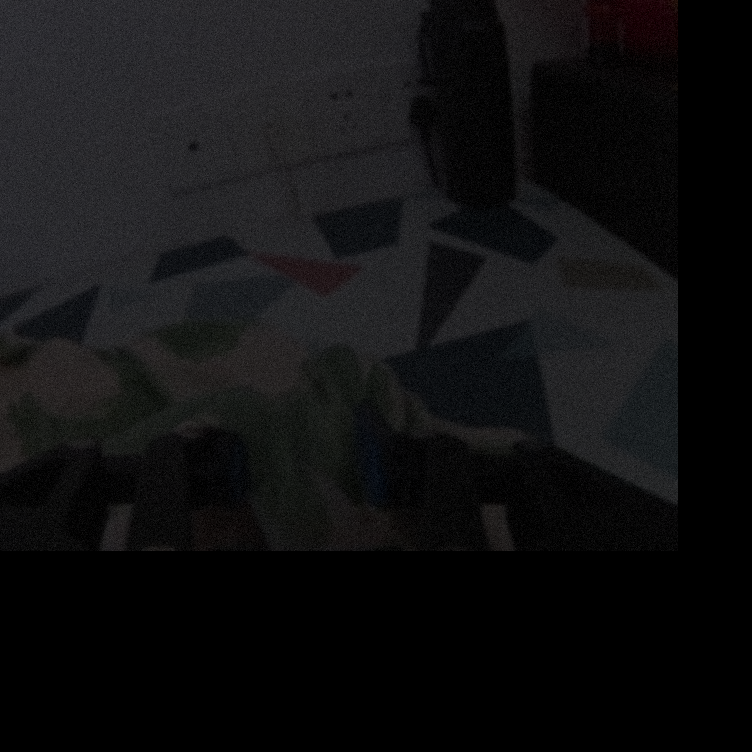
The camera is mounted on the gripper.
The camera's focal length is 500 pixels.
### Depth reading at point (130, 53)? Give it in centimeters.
about 47.4 cm

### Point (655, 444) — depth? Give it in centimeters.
about 23.0 cm

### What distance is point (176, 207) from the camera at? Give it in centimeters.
about 55.4 cm

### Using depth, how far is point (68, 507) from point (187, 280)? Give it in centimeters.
about 44.0 cm

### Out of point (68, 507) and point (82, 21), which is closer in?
point (68, 507)

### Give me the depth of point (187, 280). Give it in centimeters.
about 48.6 cm

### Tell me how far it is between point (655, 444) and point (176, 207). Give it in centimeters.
about 51.4 cm

